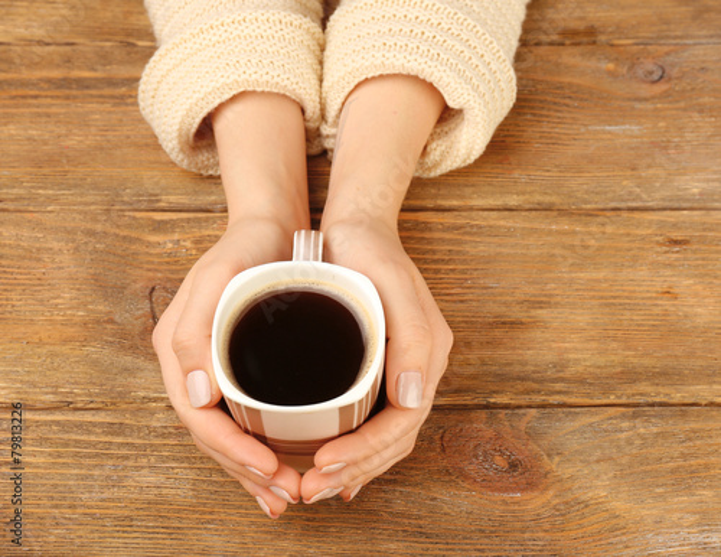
1 metre: is the white ceramic mug at (319, 416) farther than that from the camera? no
1 metre: is the cup of coffee at (299, 349) farther than that from the camera? no
0.2 metres: is the spot at pixel (669, 368) farther than that from the camera? yes
1 metre: is the spot at pixel (191, 248) farther than that from the camera? no
0.3 metres: is the spot at pixel (679, 142) farther than that from the camera? yes
